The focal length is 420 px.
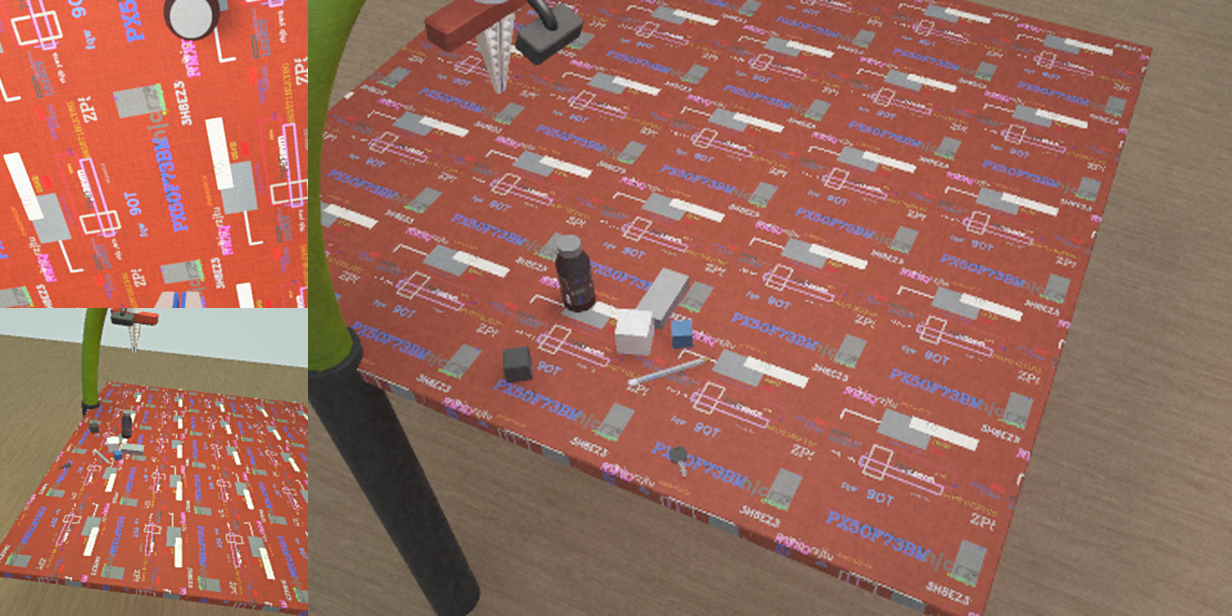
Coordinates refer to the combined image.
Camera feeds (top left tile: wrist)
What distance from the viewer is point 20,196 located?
0.51 metres

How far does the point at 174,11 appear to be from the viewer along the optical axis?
0.985ft

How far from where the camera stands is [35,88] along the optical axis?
45.3cm

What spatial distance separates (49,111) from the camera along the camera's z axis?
0.46 metres

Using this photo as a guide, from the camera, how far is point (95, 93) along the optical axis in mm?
448

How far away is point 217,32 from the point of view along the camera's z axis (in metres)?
0.41

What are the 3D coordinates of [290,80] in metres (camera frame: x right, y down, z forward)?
(0.141, -0.076, 0.421)

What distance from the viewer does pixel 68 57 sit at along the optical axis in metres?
0.44

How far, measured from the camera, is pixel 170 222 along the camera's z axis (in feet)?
1.66

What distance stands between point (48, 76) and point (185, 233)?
0.24 meters

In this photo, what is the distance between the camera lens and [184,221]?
50.2cm

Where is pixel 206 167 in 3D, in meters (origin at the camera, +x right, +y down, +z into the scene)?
(0.059, 0.015, 0.470)

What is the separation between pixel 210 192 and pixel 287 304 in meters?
0.20

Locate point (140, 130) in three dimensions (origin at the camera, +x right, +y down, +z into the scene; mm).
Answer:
(-15, -26, 460)
